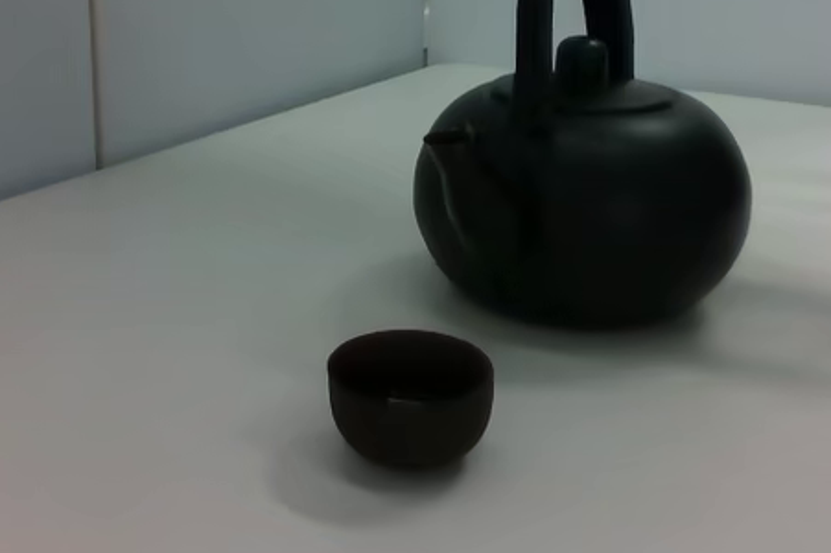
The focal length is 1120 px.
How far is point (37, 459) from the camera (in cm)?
34.9
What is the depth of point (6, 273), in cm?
50.1
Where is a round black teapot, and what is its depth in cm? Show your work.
Position in the image: (585, 200)
Edge pixels: (483, 84), (746, 228)
Apparent size = √((746 − 483)² + (228 − 84)²) = 300 px
Physical size ≈ 11.4 cm
Depth = focal length × physical size ÷ apparent size = 1120 × 11.4 ÷ 300 = 42.6 cm
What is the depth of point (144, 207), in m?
0.594
